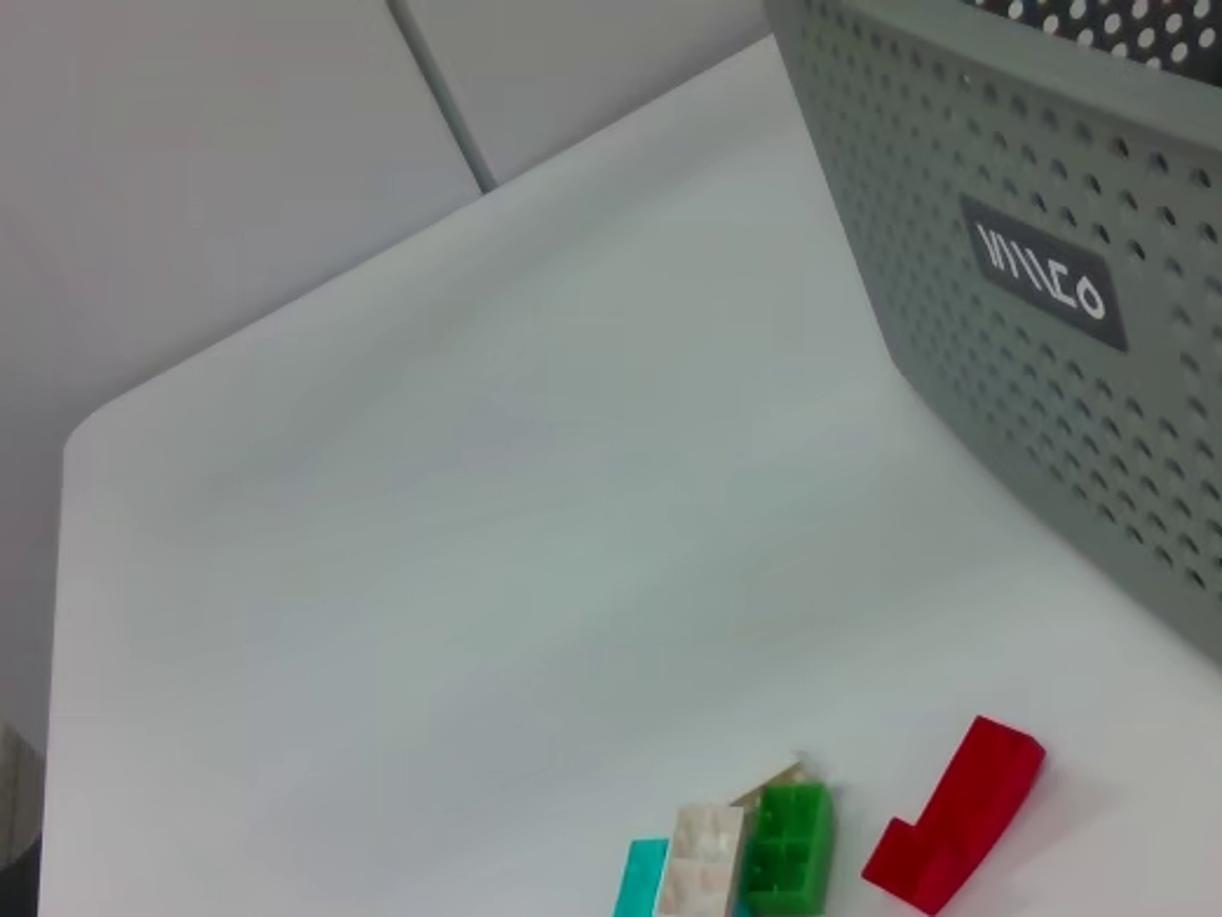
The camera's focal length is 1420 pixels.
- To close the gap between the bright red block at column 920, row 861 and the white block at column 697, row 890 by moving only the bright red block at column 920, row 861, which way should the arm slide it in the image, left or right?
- left
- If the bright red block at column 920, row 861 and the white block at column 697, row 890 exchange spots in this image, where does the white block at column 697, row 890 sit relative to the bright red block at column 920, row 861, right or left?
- right
